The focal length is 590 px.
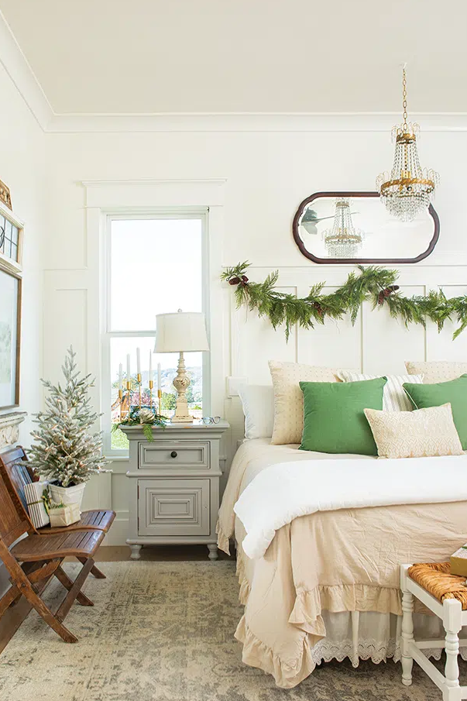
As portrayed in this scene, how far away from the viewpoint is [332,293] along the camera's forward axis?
4.22 m

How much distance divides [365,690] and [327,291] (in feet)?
8.83

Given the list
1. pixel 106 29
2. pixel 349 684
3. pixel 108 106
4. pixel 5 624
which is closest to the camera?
pixel 349 684

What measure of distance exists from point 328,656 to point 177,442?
5.77 feet

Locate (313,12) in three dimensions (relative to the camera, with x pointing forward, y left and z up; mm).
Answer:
(3035, -395, 1682)

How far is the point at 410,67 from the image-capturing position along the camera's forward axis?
359cm

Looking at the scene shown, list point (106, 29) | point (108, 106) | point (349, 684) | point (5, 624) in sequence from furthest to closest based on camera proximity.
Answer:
1. point (108, 106)
2. point (106, 29)
3. point (5, 624)
4. point (349, 684)

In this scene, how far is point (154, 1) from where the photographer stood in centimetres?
292

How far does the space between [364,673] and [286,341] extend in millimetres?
2354

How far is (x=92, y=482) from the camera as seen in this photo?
4096 millimetres

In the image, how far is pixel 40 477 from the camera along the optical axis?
10.8ft

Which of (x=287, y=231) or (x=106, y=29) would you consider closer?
(x=106, y=29)

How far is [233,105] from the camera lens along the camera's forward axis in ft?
13.2

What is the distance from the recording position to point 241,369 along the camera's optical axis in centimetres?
416

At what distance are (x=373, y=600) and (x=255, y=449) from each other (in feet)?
4.15

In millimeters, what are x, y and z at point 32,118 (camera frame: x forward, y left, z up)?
(3844, 1302, 1504)

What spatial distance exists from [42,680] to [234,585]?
125 cm

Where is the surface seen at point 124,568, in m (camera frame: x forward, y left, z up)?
(3.50, 0.66, -1.32)

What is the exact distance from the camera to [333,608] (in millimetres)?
2138

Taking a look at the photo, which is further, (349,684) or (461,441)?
(461,441)

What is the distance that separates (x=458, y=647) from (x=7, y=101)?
3390mm

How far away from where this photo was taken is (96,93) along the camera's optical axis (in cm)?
382
